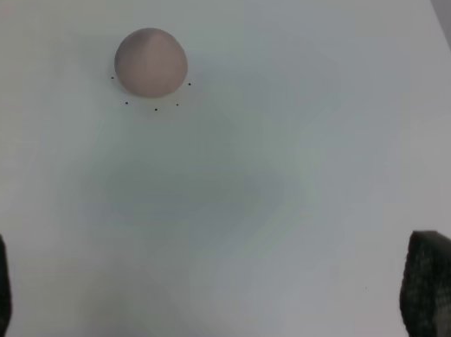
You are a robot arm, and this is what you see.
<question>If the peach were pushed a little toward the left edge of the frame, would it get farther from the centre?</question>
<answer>Yes</answer>
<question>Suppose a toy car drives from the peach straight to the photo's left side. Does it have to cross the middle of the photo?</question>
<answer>No</answer>
